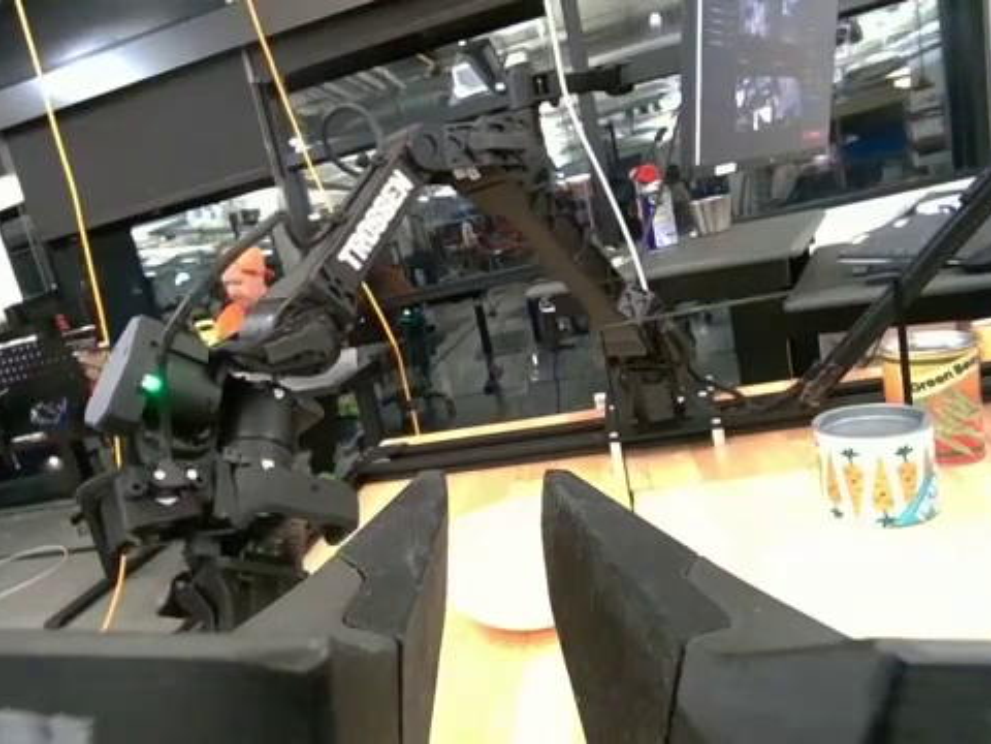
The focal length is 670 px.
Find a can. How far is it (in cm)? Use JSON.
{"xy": [874, 437], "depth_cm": 39.0}
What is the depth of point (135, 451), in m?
0.418
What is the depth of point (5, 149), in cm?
346.4
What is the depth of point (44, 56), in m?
3.417
